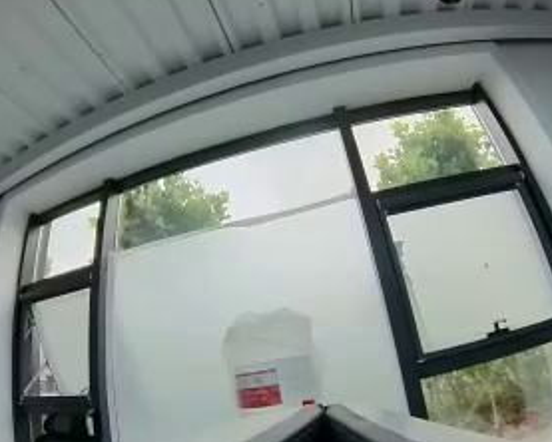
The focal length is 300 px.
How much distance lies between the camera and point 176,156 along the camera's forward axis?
201.4 centimetres

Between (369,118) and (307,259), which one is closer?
(307,259)

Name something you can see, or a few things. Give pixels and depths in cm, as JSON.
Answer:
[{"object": "dispenser bottle", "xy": [270, 363], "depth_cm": 74.7}]

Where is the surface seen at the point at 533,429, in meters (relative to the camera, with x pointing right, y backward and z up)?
(1.187, -0.892, -0.953)

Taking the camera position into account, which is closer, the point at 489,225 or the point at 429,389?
the point at 429,389

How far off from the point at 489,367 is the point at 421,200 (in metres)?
0.899

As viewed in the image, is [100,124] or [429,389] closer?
[429,389]

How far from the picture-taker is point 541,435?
86.5 cm

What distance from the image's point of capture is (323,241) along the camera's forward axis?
1.538 m

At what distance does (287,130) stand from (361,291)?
1.103 meters

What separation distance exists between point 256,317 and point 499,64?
6.080 feet

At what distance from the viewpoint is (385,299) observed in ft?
4.078

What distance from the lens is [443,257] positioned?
4.252 feet

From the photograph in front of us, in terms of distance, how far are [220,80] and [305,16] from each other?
59.8 cm

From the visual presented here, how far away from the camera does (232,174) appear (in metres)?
1.905

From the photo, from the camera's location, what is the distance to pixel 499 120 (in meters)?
1.477

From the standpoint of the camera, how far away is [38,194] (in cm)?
205.8

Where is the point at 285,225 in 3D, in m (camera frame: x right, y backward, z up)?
(0.053, -1.641, -0.026)
